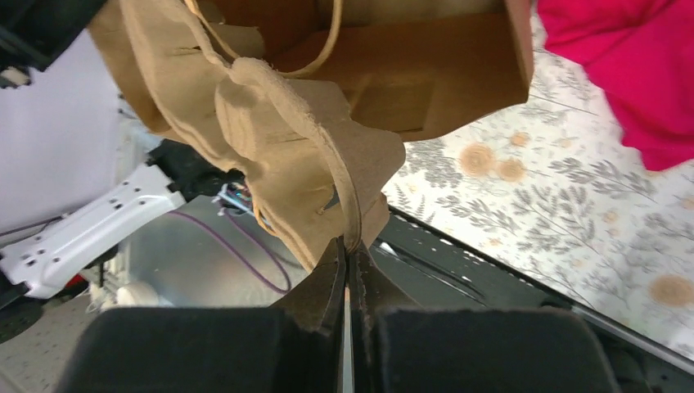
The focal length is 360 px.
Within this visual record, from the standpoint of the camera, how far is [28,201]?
2.075 feet

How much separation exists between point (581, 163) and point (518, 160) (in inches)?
2.60

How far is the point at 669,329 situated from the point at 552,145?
0.256 meters

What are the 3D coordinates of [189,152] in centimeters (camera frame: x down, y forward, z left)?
(-6.5, 48.0, 21.9)

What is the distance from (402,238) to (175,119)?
1.221 feet

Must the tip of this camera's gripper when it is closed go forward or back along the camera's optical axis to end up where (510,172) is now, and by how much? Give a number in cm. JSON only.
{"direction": "forward", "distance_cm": 28.4}

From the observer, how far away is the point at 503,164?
0.435 metres

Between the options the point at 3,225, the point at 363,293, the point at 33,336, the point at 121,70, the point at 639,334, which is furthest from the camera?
the point at 33,336

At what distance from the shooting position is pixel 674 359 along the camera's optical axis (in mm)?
416

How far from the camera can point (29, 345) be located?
1903mm

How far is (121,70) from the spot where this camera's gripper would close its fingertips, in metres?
0.214

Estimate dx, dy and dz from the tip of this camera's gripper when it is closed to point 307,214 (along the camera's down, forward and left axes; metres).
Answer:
(-0.011, 0.040, 0.022)

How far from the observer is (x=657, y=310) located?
16.12 inches

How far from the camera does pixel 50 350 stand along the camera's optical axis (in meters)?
1.909

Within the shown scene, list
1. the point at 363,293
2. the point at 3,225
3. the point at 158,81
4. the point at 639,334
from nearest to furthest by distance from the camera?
the point at 363,293
the point at 158,81
the point at 639,334
the point at 3,225

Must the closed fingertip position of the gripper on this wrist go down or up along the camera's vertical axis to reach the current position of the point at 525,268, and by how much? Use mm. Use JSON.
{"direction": "down", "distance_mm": 70}

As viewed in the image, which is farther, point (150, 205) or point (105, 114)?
point (105, 114)

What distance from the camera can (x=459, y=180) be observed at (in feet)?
1.518

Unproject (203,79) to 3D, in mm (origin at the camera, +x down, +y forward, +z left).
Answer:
(-72, 209, 88)

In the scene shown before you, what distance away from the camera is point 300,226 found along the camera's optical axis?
7.30 inches

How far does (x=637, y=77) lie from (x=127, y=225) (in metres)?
0.586

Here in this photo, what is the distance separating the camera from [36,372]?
182.5 cm

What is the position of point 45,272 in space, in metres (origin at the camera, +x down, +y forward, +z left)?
(0.081, 0.396, 0.345)

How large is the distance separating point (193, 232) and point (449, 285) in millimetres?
505

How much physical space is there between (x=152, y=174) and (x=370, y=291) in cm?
46.1

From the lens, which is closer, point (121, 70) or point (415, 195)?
point (121, 70)

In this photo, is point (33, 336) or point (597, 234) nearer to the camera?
point (597, 234)
